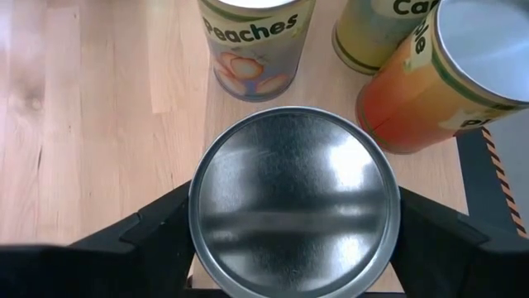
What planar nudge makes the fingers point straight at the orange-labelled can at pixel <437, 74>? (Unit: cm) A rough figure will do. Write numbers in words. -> Right: seven centimetres, then up: four centimetres
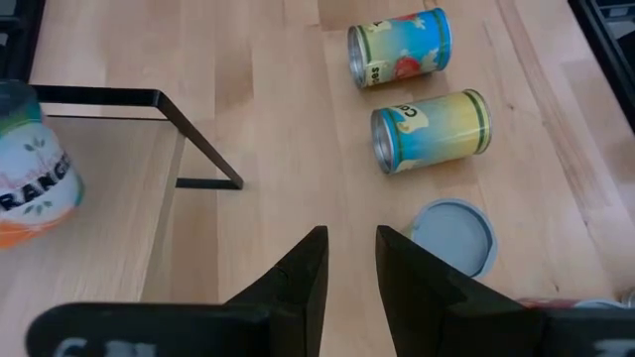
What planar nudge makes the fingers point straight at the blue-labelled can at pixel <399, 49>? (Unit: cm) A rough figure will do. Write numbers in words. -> Right: seven centimetres, then up: seven centimetres
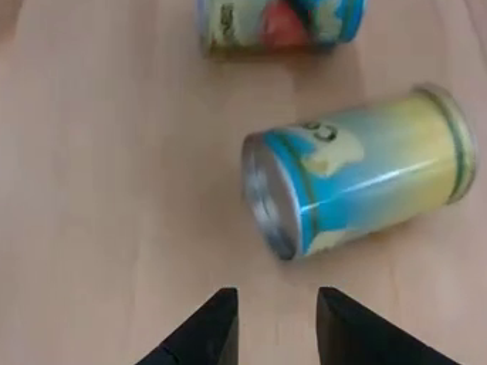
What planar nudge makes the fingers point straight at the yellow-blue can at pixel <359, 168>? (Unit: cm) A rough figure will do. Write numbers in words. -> Right: five centimetres, then up: one centimetre
